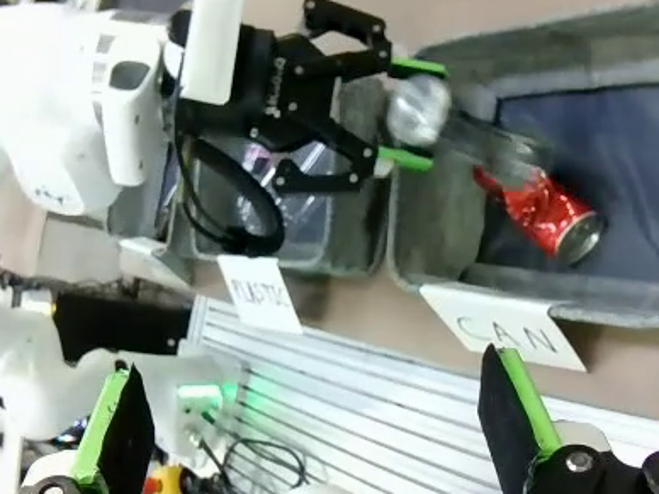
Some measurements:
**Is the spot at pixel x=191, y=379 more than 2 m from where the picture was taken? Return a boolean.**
false

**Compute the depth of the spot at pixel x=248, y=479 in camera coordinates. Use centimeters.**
about 97.7 cm

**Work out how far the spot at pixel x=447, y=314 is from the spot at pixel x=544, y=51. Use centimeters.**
about 24.0 cm

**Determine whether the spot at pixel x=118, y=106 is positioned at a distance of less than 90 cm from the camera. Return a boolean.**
true

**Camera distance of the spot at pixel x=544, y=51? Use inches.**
about 19.4 in

